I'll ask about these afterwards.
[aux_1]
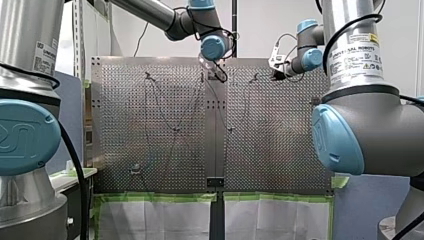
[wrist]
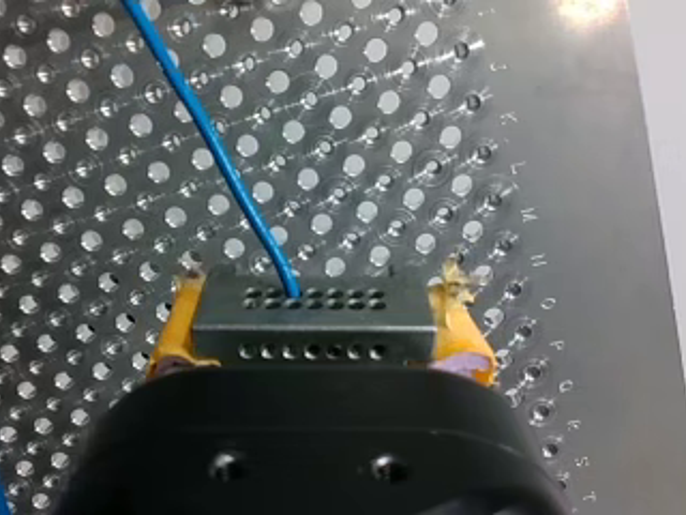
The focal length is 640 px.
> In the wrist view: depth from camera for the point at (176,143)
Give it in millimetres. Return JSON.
{"estimate_mm": 267}
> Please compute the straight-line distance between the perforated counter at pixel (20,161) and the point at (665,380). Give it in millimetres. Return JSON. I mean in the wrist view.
{"estimate_mm": 311}
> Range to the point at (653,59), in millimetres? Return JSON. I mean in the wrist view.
{"estimate_mm": 277}
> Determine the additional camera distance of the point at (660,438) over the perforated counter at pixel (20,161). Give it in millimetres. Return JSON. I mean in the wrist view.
{"estimate_mm": 54}
